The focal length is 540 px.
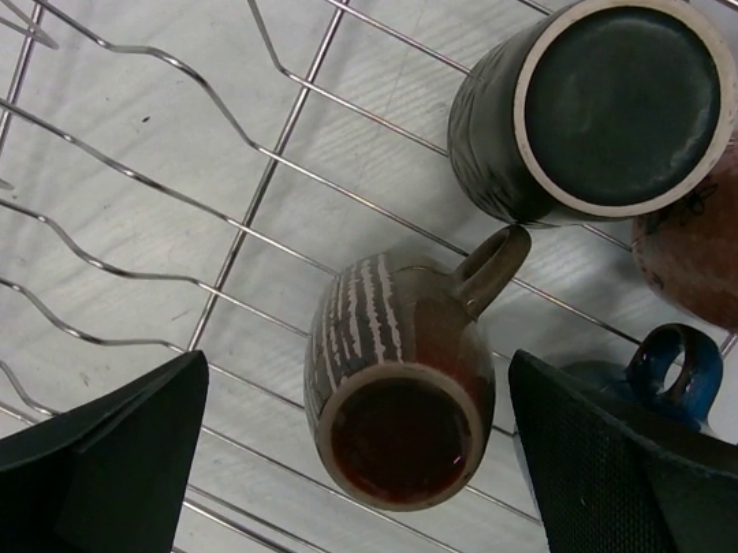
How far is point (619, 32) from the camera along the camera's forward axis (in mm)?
118

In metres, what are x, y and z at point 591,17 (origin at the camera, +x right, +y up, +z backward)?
(0.048, 0.056, -0.117)

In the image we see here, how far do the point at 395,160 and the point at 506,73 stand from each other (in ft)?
0.34

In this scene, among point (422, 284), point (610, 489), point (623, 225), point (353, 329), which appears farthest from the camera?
point (623, 225)

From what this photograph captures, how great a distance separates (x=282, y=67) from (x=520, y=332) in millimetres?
153

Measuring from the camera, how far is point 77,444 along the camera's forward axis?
0.268 ft

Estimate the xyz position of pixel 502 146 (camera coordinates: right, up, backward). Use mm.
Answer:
(32, 32, -132)

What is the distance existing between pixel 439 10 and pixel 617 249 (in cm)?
12.3

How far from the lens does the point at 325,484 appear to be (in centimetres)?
26.2

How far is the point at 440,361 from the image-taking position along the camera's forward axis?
5.18 inches

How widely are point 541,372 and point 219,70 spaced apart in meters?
0.18

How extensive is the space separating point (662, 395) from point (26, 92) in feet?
0.92

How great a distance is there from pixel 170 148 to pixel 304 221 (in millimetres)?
67

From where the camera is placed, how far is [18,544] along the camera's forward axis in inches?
2.60

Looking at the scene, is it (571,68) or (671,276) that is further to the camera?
(671,276)

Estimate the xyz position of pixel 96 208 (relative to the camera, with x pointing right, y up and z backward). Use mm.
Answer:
(-125, 31, -243)

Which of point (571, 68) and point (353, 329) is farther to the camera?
point (353, 329)

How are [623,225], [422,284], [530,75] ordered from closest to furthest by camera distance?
[530,75]
[422,284]
[623,225]

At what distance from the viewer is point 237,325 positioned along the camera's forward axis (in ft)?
0.82

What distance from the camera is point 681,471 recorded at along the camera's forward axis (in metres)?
0.07

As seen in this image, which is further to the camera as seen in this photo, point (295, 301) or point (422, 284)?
point (295, 301)

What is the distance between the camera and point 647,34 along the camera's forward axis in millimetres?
118

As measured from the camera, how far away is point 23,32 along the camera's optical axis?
22.7 cm
